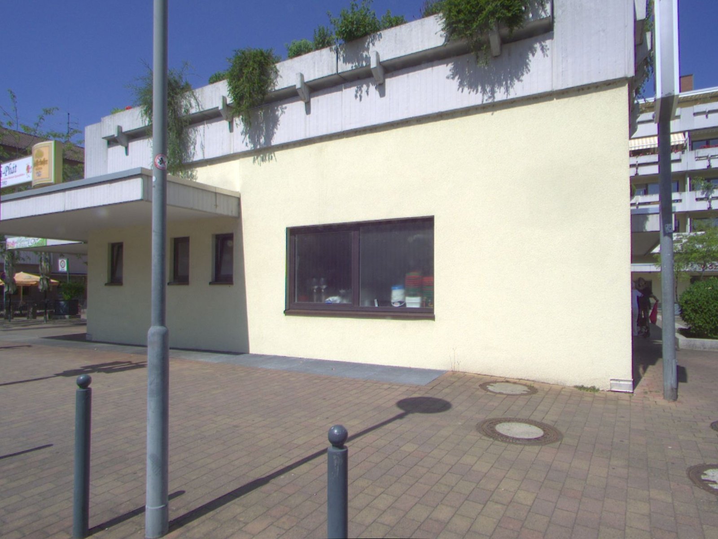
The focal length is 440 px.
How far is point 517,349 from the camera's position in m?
6.17

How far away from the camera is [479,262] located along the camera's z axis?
649 centimetres

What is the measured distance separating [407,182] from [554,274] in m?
2.63

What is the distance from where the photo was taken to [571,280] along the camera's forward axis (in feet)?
19.3

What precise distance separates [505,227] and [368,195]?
2354 millimetres

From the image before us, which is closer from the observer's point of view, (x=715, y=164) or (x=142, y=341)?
(x=142, y=341)

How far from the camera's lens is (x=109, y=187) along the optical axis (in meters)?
7.62

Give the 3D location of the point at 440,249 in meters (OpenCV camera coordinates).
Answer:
(1.26, -0.29, 6.78)

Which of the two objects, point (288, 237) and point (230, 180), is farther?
point (230, 180)

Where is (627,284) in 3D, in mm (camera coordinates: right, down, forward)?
(3437, 185, 5520)

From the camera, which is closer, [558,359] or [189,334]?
[558,359]

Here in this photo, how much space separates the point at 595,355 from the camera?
567 cm

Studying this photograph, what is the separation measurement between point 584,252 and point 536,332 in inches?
48.2

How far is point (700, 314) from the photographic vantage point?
9917mm

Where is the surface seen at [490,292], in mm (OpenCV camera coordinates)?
(1943, 328, 6411)

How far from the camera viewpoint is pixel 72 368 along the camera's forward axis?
7408mm

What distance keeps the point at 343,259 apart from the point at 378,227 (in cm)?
408

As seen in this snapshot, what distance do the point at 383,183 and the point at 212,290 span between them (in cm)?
420

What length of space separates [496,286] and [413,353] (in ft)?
5.42

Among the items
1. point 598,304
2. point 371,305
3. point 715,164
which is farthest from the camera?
point 715,164

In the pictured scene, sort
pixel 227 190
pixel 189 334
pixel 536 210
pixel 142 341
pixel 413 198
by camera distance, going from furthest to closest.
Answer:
pixel 142 341, pixel 189 334, pixel 227 190, pixel 413 198, pixel 536 210

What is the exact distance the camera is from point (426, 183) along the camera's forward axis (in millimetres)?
6901

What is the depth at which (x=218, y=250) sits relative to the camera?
9306 mm
